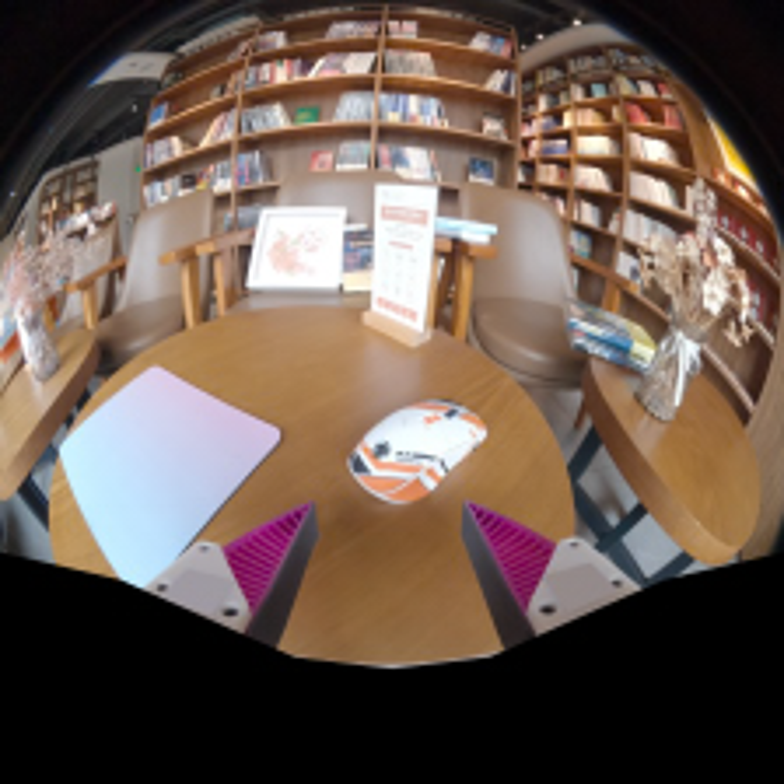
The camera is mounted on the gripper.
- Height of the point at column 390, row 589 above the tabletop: 0.0cm
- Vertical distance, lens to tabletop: 20.0cm
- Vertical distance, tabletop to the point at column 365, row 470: 2.2cm
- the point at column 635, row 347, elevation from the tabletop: 4.2cm
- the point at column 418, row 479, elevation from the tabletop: 1.9cm
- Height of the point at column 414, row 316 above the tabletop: 3.6cm
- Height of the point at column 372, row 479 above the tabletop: 1.9cm
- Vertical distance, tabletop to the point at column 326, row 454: 0.0cm
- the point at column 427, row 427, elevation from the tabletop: 3.7cm
